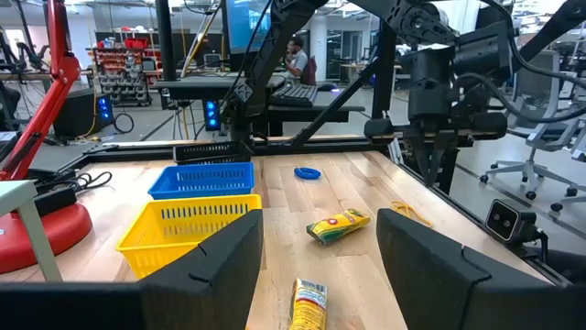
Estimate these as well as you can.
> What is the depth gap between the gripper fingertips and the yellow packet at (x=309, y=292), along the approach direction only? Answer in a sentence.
For the fingertips to be even with the yellow packet at (x=309, y=292), the arm must advance 13.2 cm.
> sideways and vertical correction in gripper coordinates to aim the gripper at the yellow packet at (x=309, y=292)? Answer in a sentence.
To center the yellow packet at (x=309, y=292) on the tool axis, the gripper moves 0.3 cm right and 15.6 cm down.
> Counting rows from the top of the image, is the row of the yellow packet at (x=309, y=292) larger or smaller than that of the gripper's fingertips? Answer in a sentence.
The row number is larger for the yellow packet at (x=309, y=292).
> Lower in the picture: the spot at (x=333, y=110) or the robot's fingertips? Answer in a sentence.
The robot's fingertips are lower in the picture.
